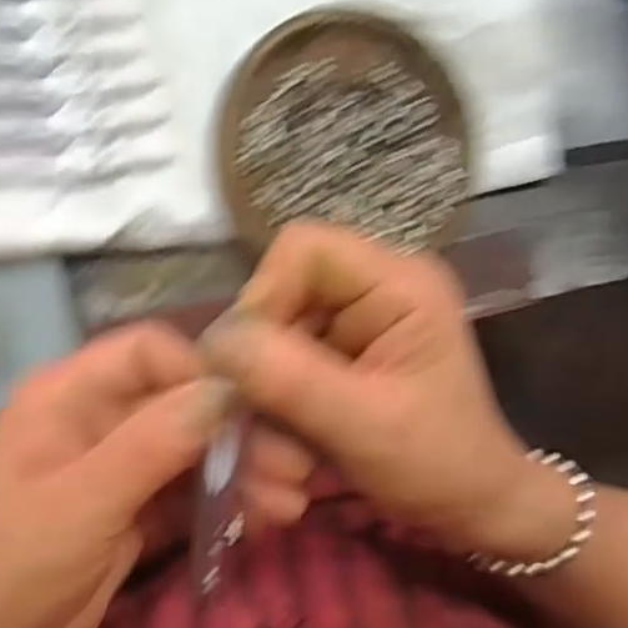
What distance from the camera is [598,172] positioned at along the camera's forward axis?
0.338 meters

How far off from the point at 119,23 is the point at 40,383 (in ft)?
0.543

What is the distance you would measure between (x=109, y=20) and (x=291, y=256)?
0.158 metres

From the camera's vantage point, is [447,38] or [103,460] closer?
[103,460]

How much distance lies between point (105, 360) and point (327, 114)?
0.152m

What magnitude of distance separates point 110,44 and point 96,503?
19.4cm

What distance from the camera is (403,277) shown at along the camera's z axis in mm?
205

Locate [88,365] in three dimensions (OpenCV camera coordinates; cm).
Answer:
(-7.0, 1.6, 21.1)

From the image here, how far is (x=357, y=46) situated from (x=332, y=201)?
6.4 centimetres

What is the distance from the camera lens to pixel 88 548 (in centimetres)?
19.0

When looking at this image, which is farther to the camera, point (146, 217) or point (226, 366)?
point (146, 217)

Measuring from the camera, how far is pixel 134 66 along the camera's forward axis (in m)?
0.291

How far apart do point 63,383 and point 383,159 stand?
17.3 centimetres

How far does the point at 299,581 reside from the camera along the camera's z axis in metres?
0.308

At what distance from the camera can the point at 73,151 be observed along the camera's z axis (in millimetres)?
287

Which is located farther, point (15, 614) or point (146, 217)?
point (146, 217)

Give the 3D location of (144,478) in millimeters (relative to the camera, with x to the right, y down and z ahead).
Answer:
(-48, 47, 194)

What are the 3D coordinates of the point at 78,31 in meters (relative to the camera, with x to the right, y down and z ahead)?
(-0.097, -0.116, 0.286)

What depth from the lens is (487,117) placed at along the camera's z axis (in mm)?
314

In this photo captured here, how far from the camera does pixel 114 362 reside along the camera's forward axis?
213 millimetres

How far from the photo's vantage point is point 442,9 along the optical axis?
1.026ft
